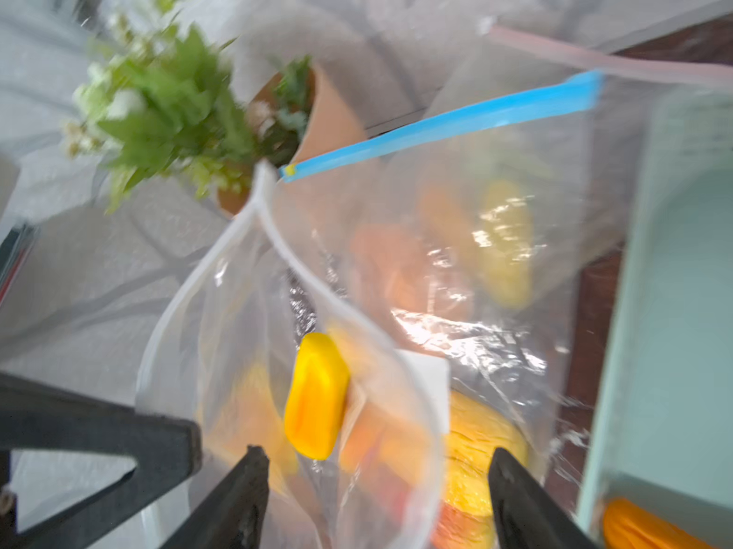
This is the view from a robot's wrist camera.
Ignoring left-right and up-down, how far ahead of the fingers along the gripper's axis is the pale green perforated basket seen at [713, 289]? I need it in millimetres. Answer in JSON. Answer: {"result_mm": 148}
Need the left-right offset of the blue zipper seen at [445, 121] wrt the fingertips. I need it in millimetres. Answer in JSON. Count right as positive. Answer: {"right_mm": 37}
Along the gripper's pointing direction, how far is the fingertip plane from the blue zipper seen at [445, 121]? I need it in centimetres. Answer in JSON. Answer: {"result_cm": 13.0}
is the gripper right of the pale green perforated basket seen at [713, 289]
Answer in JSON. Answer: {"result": false}
